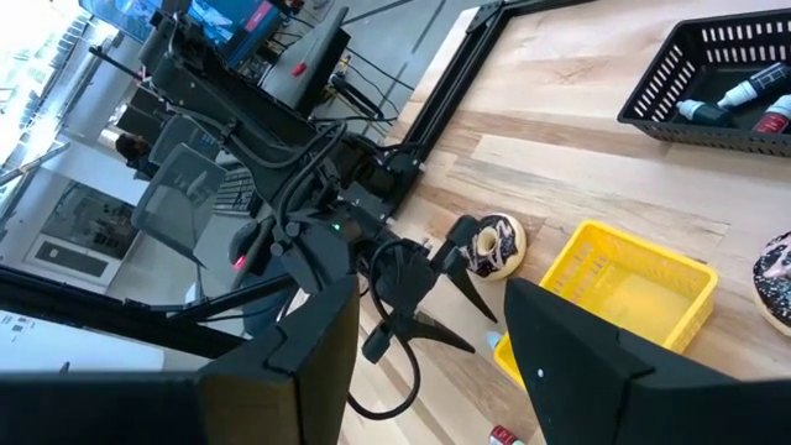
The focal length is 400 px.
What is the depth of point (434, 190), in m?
0.649
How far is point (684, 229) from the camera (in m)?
0.351
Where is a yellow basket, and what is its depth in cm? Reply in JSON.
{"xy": [635, 283], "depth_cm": 35.9}
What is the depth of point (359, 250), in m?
0.382
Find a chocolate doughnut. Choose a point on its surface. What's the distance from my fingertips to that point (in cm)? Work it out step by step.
Where the fingertips would meet: at (434, 292), depth ~ 10.9 cm
Chocolate doughnut: at (492, 252), depth ~ 46.3 cm
Forward = object depth - fingertip depth = 46.3 - 10.9 = 35.4 cm
Right of the fingertips ~ 10.1 cm
Down from the fingertips ~ 1.4 cm
Distance = sqrt(forward**2 + right**2 + down**2) = sqrt(35.4**2 + 10.1**2 + 1.4**2) = 36.8 cm
